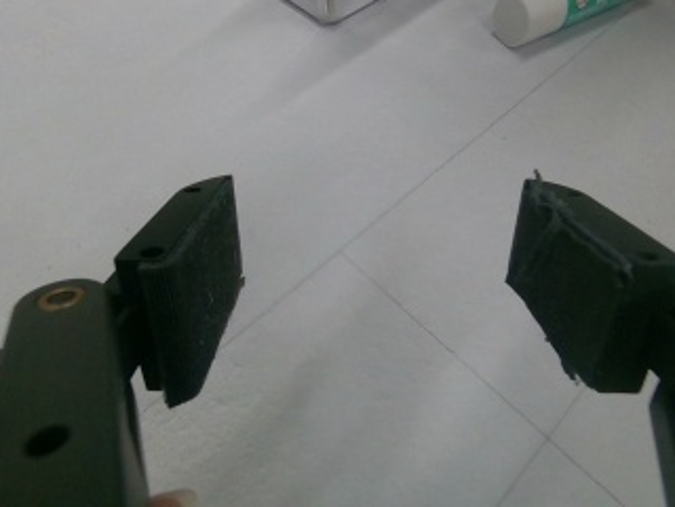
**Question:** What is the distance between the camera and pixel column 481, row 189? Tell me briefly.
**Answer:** 0.189 m.

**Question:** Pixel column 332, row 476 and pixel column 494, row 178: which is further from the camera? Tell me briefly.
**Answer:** Farther: pixel column 494, row 178

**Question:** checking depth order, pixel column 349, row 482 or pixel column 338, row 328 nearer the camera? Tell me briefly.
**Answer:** Pretty sure it's pixel column 349, row 482.

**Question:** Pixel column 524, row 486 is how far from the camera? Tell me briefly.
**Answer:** It's 0.133 m away.

